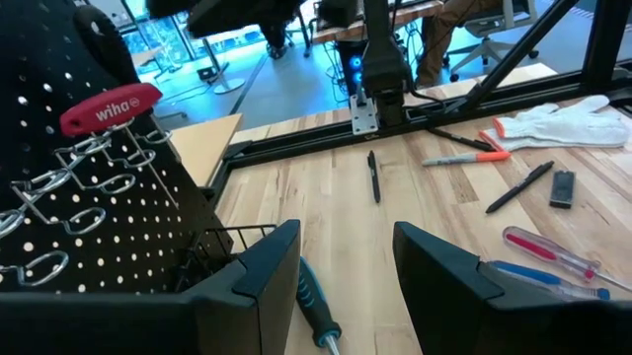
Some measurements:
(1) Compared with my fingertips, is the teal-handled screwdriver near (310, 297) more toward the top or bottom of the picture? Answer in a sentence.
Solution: The teal-handled screwdriver near (310, 297) is nearer the bottom of the picture than the fingertips.
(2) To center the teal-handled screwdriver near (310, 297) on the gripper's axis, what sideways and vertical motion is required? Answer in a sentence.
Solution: The gripper should go 0.8 in to the left and 7.8 in down.
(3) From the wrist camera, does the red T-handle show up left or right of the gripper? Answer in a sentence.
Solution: It's left for the red T-handle.
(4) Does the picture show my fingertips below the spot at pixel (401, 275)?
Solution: No.
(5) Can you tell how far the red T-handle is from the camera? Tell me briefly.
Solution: Close to 9.8 in.
